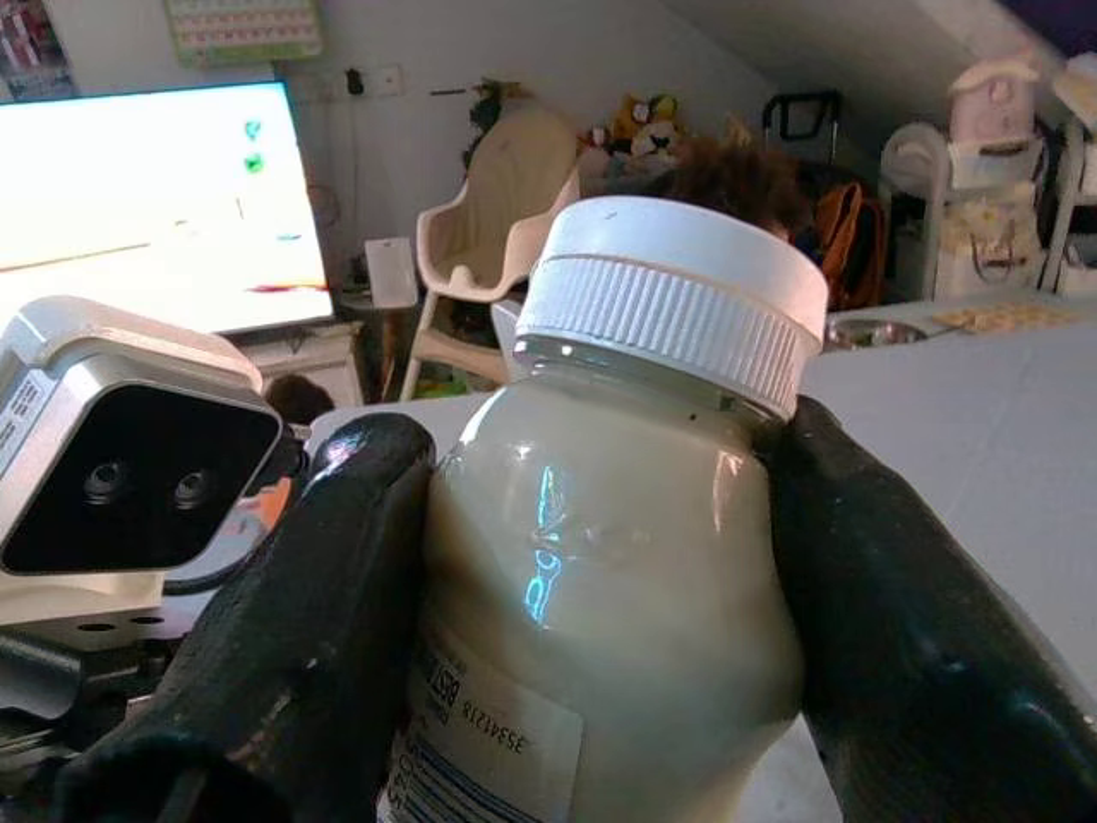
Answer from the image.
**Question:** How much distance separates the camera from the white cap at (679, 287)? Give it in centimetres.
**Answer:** The depth is 7.4 cm.

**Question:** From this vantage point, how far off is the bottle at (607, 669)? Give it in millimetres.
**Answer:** Roughly 66 mm.

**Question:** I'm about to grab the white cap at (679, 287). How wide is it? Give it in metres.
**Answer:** I'd put it at 0.018 m.

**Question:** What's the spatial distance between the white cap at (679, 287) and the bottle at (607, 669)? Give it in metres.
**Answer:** Close to 0.040 m.

